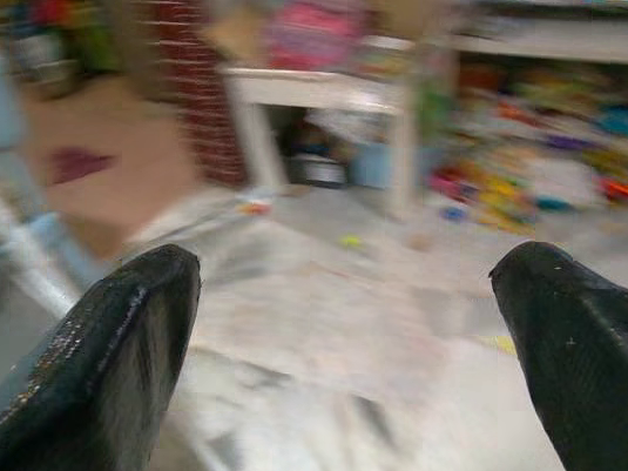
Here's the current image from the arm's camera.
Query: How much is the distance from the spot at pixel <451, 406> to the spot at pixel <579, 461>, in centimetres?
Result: Somewhere around 90.8 cm.
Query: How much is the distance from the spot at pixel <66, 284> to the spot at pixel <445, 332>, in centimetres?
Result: Somewhere around 73.5 cm.
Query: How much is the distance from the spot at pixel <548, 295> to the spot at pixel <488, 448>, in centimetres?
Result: Somewhere around 89.3 cm.
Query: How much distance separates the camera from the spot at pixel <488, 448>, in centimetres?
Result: Roughly 84.7 cm.
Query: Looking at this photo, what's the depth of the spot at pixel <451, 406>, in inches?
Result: 35.6 in, roughly.
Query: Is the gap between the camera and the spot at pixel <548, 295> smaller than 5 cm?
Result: no
